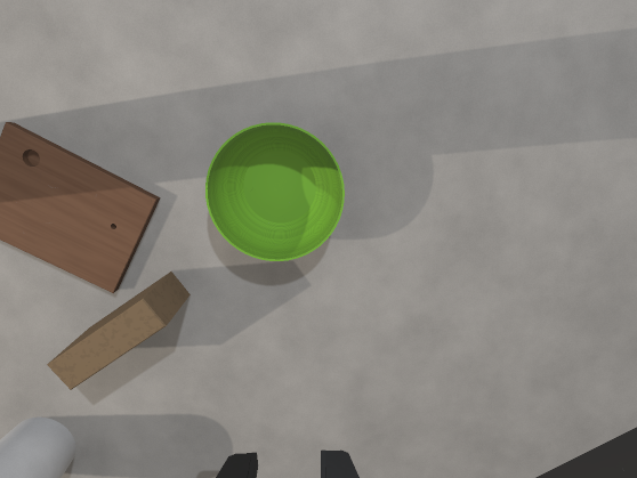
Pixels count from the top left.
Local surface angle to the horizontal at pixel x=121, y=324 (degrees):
1
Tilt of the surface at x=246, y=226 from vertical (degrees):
32
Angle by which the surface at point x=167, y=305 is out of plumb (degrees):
0
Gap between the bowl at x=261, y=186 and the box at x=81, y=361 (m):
0.06
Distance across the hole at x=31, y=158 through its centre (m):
0.01
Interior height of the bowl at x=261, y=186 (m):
0.04
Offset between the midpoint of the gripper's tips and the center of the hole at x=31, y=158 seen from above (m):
0.19
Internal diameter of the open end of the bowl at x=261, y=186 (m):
0.08
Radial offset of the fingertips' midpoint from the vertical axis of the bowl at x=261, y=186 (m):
0.04
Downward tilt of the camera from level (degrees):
77
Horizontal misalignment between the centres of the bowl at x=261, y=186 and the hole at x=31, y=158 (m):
0.17
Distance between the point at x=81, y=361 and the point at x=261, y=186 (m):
0.16
